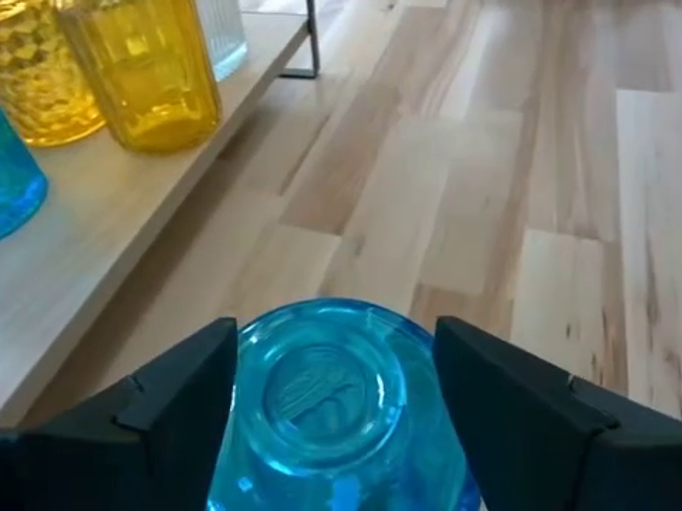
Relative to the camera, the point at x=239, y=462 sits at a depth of 11 centimetres.
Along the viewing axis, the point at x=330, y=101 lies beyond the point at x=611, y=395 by 26 centimetres.
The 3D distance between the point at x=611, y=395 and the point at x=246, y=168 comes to 25 centimetres.
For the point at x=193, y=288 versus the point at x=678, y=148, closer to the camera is the point at x=193, y=288.
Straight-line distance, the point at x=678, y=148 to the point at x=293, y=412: 28 centimetres.
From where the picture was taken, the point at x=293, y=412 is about 11 centimetres away.
